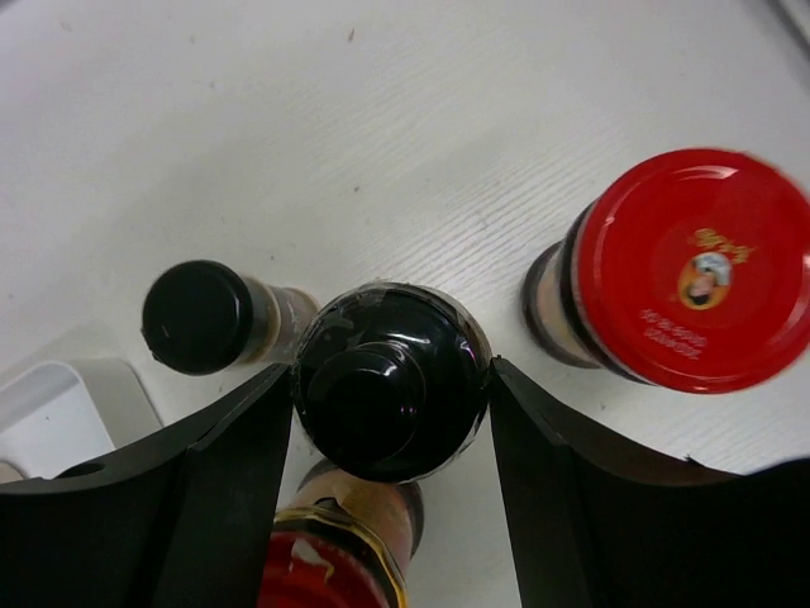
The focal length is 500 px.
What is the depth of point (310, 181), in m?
0.280
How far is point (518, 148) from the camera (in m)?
0.271
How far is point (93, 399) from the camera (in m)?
0.241
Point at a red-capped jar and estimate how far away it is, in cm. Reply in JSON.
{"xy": [673, 285], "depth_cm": 13.0}
